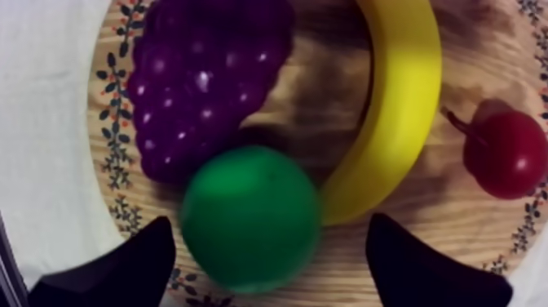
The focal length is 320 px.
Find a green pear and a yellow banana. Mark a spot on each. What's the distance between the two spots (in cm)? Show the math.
Green pear: pixel (249, 217), depth ~ 11.2 cm
Yellow banana: pixel (399, 106), depth ~ 12.3 cm
Difference in the image plane ~ 7.3 cm
Depth difference = 12.3 - 11.2 = 1.1 cm
Distance = sqrt(difference in the image plane**2 + depth difference**2) = sqrt(7.3**2 + 1.1**2) = 7.4 cm
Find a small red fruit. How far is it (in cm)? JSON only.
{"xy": [507, 153], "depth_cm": 12.4}
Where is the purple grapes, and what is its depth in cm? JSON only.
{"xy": [204, 77], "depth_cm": 11.4}
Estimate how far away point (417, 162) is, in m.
0.16
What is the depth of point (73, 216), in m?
0.18
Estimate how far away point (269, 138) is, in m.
0.16
